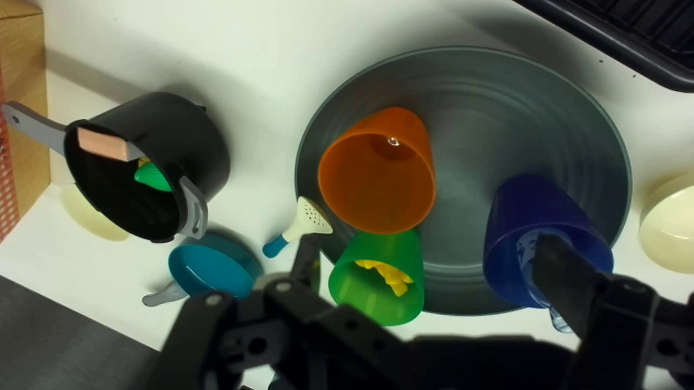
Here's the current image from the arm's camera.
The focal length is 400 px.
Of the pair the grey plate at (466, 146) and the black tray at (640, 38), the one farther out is the grey plate.
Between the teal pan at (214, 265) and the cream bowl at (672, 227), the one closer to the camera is the cream bowl.
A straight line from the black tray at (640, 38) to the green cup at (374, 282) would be 26 cm long.
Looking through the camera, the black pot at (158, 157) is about 30 cm away.
